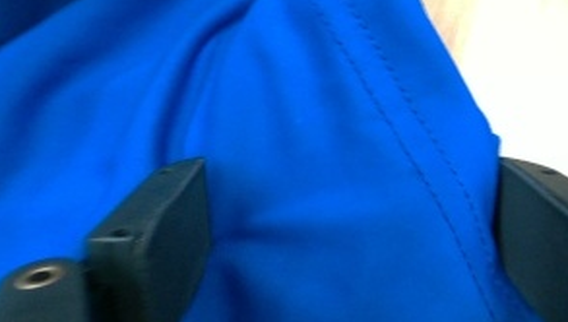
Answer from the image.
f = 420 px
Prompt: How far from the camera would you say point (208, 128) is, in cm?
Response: 12.4cm.

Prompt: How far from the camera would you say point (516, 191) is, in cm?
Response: 8.4cm.

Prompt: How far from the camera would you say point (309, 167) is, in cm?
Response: 10.6cm.

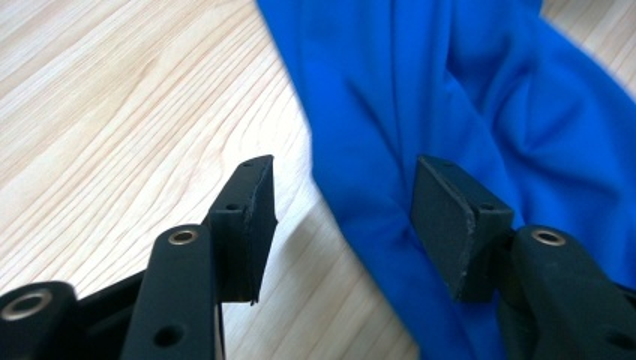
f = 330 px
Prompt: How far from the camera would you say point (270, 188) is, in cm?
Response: 10.1cm.

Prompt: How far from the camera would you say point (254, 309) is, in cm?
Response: 10.9cm.

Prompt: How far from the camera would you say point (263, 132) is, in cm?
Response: 13.7cm.

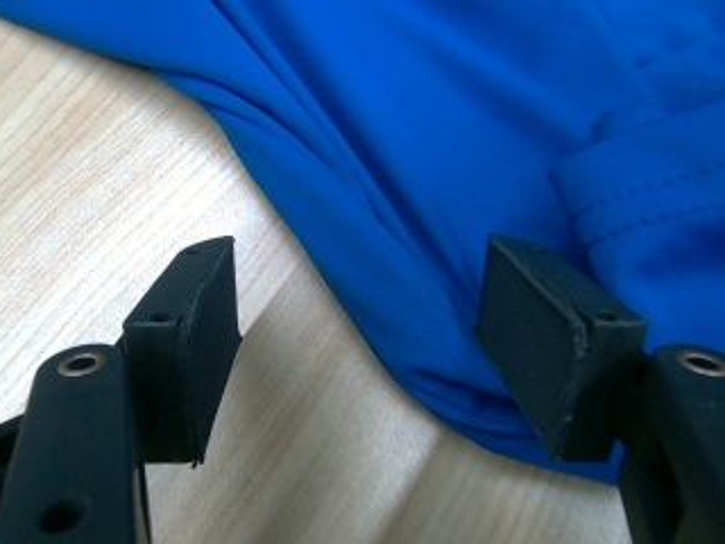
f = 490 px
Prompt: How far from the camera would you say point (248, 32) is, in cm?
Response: 13.4cm.

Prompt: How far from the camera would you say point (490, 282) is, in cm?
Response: 9.7cm.

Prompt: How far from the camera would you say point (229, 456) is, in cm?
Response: 9.9cm.

